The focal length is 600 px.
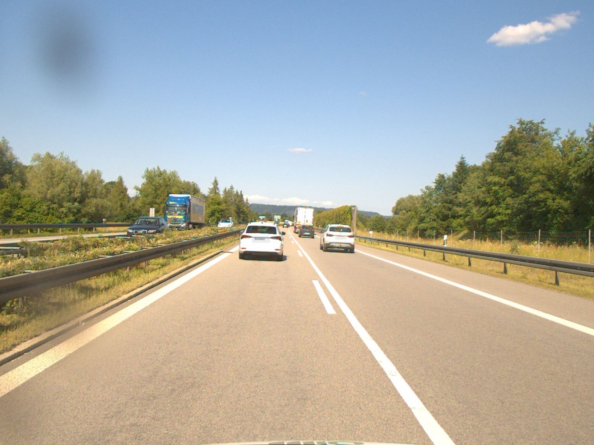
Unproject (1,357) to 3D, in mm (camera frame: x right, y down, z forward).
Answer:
(-3059, 1338, 6152)

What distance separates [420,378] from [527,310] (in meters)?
6.09

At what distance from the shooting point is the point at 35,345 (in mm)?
6947

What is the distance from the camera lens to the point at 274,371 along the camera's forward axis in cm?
613

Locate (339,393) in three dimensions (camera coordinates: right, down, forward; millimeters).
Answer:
(383, 1463, 5390)

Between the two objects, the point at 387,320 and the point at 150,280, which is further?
the point at 150,280

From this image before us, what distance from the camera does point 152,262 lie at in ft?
56.7

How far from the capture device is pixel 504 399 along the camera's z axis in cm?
528

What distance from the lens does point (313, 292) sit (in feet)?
43.2

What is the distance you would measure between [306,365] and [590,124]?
7382cm

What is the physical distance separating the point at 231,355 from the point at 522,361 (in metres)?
3.30

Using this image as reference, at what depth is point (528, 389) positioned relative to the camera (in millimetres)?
5634

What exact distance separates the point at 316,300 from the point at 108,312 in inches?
160

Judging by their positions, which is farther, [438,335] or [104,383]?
[438,335]

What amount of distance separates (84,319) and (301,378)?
4242 mm

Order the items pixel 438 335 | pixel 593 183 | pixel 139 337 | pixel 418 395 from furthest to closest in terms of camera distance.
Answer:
pixel 593 183, pixel 438 335, pixel 139 337, pixel 418 395

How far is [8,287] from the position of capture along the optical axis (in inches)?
300

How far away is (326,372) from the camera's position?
20.1 ft

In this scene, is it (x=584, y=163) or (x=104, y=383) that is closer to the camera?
(x=104, y=383)

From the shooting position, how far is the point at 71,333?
7.76m

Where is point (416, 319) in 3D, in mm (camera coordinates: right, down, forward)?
(1940, 1494, 9772)

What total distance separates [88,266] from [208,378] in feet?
18.3

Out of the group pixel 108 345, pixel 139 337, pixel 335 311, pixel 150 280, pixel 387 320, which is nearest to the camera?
pixel 108 345
